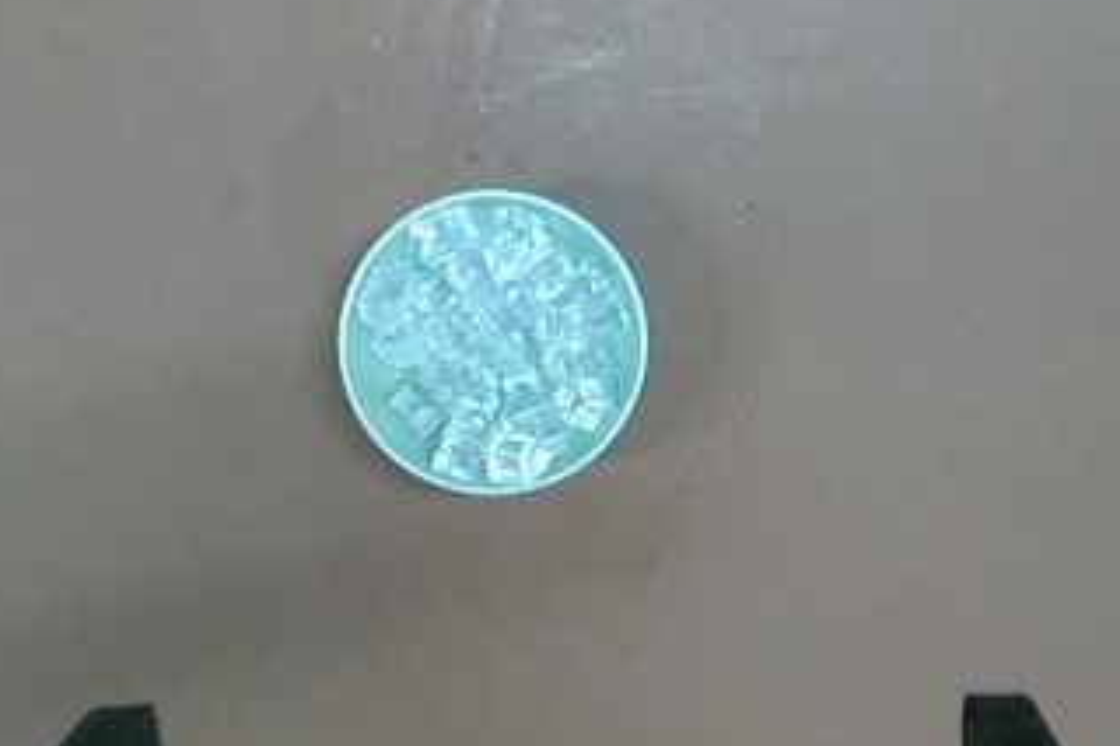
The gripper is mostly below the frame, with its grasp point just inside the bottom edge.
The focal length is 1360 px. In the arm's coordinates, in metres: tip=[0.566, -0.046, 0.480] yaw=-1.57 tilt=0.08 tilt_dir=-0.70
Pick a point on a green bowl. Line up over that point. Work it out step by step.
Green bowl: pixel (558, 327)
Where the gripper would land: (571, 311)
Gap right in the picture ~ -0.006 m
Gap up in the picture ~ -0.008 m
Picture right, in the arm's axes = (cos(yaw), sin(yaw)) = (cos(-1.57), sin(-1.57)) = (0.001, -1.000)
Picture up, in the arm's axes = (-sin(yaw), cos(yaw)) = (1.000, 0.001)
Move = gap right * picture right + gap up * picture up = -0.006 * (0.001, -1.000) + (-0.008) * (1.000, 0.001) = (-0.008, 0.006) m
Target = tip + move = (0.566, -0.046) + (-0.008, 0.006) = (0.558, -0.040) m
Length of the move = sqrt((-0.008)**2 + 0.006**2) = 0.010 m
Lined up before moving (within 0.02 m)? 0.010 < 0.02, so yes
